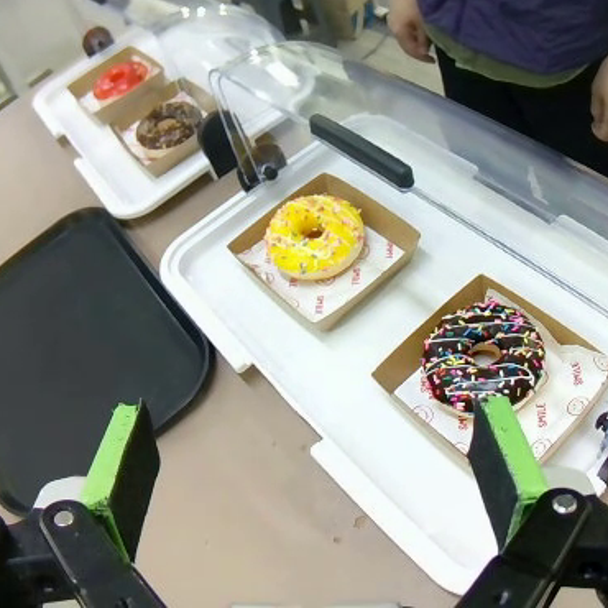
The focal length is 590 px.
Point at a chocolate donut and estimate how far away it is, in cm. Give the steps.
Position in the image: (490, 327)
Edges: (422, 365), (542, 346)
Size in the image = sqrt((542 - 422)^2 + (365 - 346)^2) = 121 px
True size ≈ 9.2 cm
Depth = focal length * true size / size in the image = 590 * 9.2 / 121 = 44.9 cm
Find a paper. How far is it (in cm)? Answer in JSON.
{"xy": [314, 299], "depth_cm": 53.1}
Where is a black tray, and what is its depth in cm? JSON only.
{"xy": [71, 332], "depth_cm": 57.6}
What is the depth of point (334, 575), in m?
0.38
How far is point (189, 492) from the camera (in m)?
0.44
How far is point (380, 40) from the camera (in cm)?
259.4
